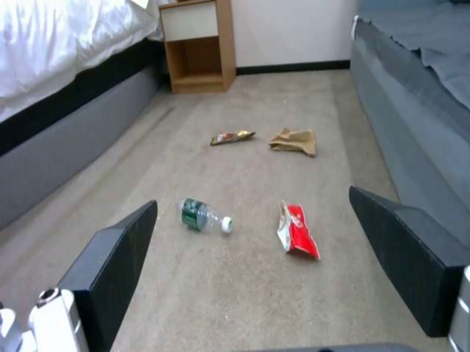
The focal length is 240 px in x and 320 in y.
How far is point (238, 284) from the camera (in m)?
0.57
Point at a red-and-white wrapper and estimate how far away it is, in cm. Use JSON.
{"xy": [297, 234], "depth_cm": 59.3}
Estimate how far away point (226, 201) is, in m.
0.79
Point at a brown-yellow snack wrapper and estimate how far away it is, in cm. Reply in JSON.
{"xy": [232, 137], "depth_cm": 108.5}
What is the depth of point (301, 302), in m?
0.52
